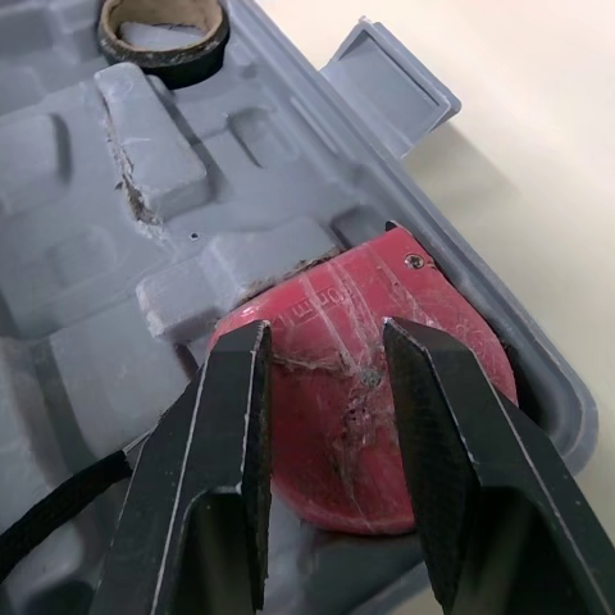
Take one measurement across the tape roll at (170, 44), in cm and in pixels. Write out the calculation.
Physical size ≈ 4.0 cm
Edges: (99, 44), (224, 44)
Apparent size = 224 − 99 = 125 px
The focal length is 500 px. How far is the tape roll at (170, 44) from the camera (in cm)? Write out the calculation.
Depth = focal length × physical size / apparent size = 500 × 4.0 / 125 = 16.0 cm
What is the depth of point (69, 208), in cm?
13.6
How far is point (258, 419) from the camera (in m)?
0.067
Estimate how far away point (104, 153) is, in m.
0.144
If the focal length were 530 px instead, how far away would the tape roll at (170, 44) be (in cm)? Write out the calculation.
Depth = focal length × physical size / apparent size = 530 × 4.0 / 125 = 17.0 cm
